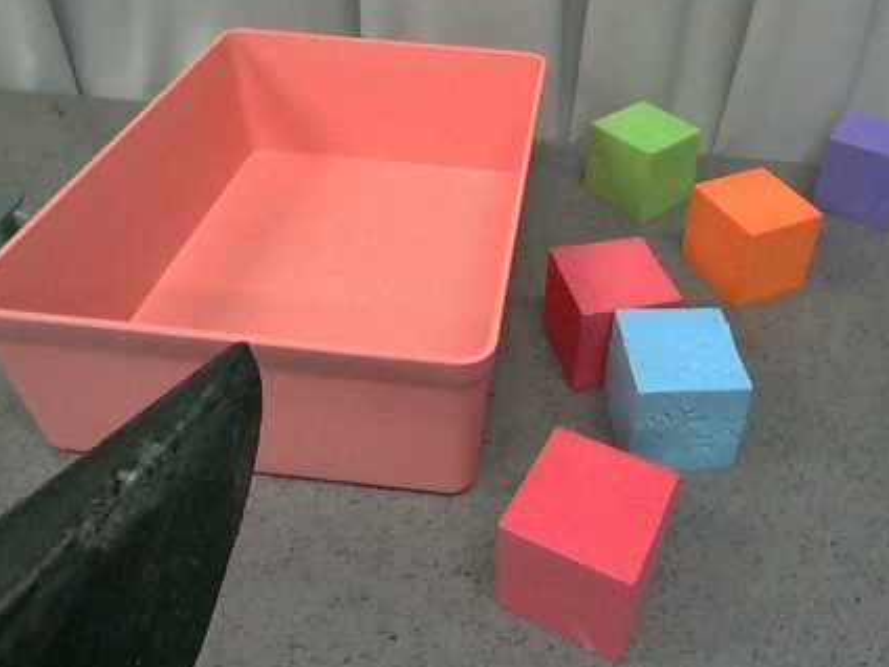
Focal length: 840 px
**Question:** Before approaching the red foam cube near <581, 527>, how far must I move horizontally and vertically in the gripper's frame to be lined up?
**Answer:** 1.2 centimetres to the right, 20.7 centimetres down

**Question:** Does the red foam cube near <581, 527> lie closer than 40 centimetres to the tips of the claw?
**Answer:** Yes

